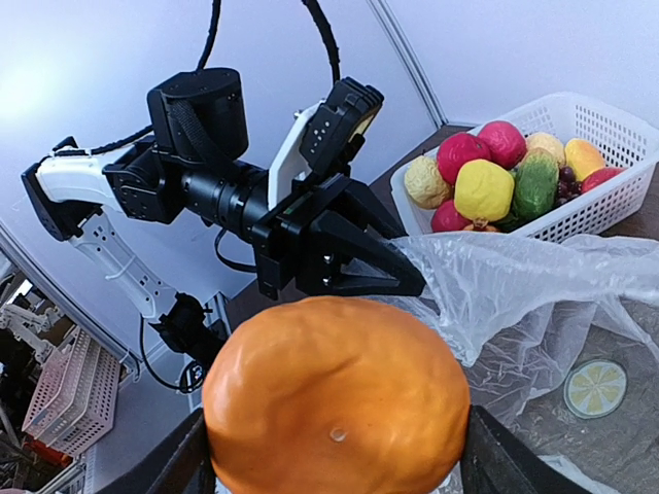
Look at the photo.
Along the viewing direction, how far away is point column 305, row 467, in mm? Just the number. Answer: 79
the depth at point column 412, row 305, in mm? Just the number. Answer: 224
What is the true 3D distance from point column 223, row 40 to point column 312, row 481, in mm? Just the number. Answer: 760
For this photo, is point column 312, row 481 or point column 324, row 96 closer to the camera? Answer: point column 312, row 481
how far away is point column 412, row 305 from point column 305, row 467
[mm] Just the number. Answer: 158
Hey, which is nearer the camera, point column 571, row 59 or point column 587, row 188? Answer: point column 587, row 188
